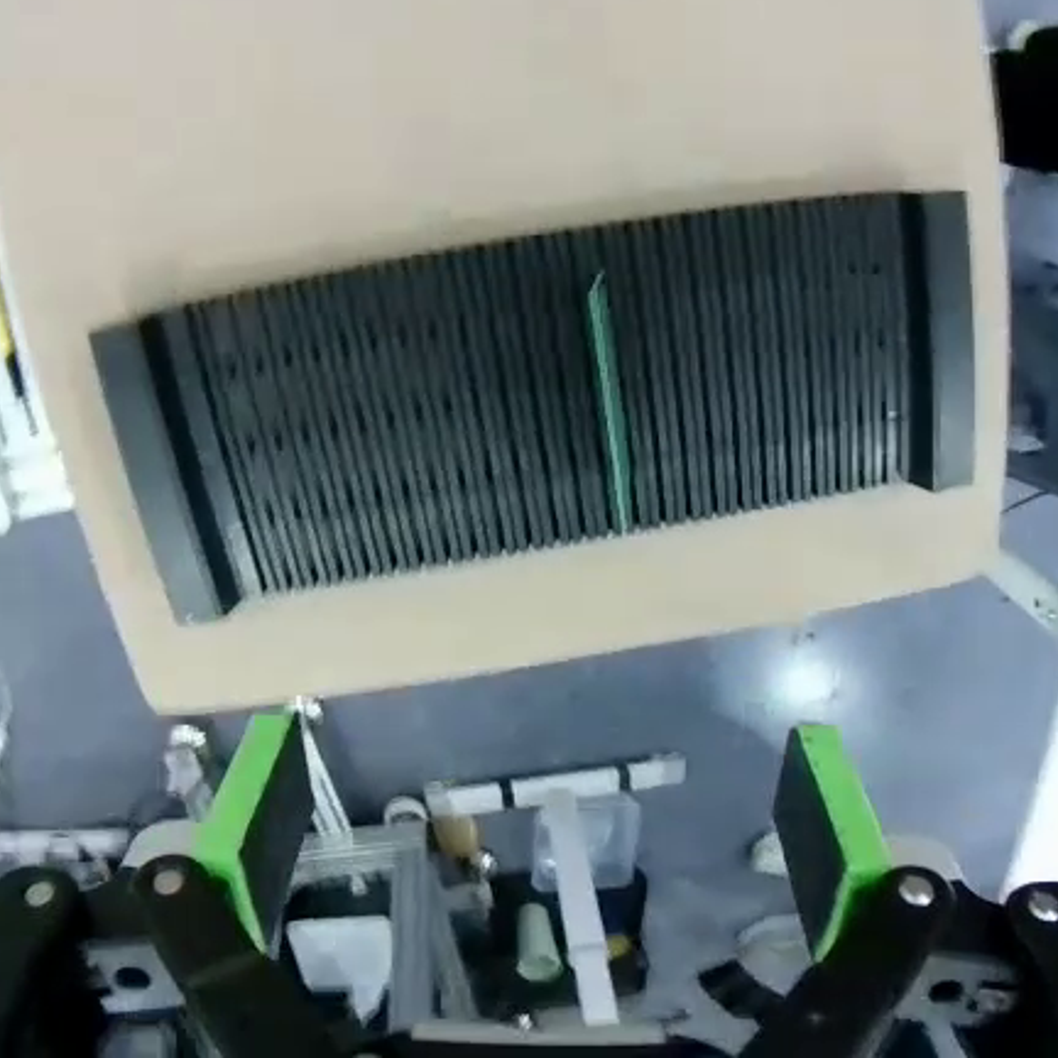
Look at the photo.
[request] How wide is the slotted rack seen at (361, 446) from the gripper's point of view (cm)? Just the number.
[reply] 17.6
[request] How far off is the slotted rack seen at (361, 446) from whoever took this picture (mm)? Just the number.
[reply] 475
